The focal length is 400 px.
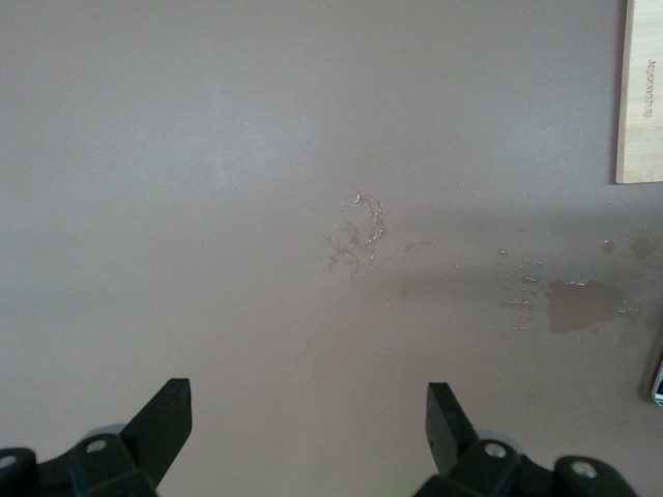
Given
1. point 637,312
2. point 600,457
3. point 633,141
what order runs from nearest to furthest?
point 633,141 → point 637,312 → point 600,457

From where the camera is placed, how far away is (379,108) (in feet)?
1.800

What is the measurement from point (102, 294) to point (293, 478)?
1.400ft

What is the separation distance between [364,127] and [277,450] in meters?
0.522

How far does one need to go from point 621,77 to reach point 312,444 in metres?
0.693

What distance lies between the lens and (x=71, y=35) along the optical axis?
0.551 m

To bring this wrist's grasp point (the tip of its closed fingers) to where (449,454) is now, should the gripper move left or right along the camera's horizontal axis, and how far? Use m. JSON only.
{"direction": "right", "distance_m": 0.045}

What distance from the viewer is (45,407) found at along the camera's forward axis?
0.656m

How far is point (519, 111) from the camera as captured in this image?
54.1cm

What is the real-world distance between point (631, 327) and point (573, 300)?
9.7 cm

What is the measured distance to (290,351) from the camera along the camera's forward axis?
0.618 meters

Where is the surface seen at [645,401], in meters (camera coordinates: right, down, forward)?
(0.473, 0.226, 0.605)

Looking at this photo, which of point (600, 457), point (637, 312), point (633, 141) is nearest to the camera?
point (633, 141)

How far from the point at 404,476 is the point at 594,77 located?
0.652m

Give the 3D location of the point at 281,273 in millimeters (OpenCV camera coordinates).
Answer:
(-79, 31, 597)

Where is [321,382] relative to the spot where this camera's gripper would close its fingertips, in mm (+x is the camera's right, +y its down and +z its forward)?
(-10, 140, 461)

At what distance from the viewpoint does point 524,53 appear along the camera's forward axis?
0.528 metres

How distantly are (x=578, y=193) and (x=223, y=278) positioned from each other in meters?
0.523

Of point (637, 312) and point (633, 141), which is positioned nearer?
point (633, 141)

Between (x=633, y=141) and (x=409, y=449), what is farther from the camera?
(x=409, y=449)

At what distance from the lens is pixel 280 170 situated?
1.870 feet

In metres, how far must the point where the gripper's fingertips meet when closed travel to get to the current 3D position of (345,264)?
0.429

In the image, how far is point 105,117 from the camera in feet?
1.864

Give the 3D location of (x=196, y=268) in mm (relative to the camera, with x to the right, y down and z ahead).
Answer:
(-208, 24, 602)

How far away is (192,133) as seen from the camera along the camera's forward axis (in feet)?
1.858

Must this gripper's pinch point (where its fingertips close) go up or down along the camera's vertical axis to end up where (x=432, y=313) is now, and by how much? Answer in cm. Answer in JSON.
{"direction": "down", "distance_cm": 2.7}
